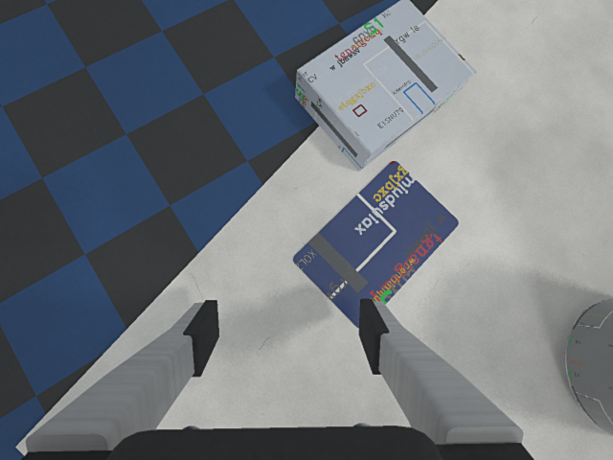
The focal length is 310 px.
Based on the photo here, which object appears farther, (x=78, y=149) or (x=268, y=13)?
(x=268, y=13)

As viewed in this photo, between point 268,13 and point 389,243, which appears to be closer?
point 389,243

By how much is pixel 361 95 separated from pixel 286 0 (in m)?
0.098

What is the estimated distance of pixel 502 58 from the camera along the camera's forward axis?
0.673 feet

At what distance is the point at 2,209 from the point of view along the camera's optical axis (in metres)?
0.166

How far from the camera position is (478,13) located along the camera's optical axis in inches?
8.28

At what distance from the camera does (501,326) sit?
17.3 cm

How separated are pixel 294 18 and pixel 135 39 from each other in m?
0.100

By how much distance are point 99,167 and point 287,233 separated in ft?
0.368

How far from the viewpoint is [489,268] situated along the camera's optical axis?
17.9 cm

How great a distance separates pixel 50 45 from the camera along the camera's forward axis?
0.185m

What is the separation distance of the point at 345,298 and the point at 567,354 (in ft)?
0.404

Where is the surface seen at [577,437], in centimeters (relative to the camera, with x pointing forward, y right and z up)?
(16.5, 14.4, -11.0)

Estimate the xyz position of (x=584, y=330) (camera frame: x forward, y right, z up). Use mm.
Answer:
(164, 147, -53)

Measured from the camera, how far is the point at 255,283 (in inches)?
6.59

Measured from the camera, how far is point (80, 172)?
0.567 feet
